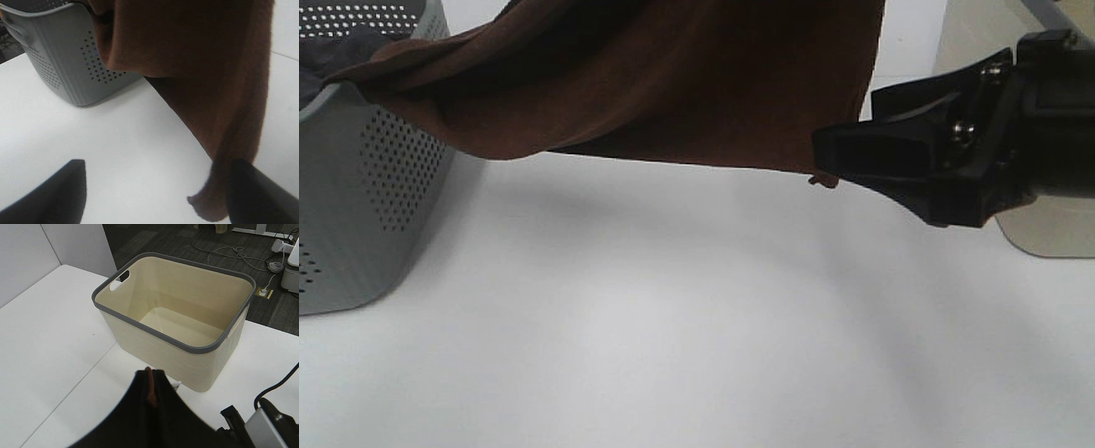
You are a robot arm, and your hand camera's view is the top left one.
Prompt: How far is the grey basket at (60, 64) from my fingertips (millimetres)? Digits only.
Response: 340

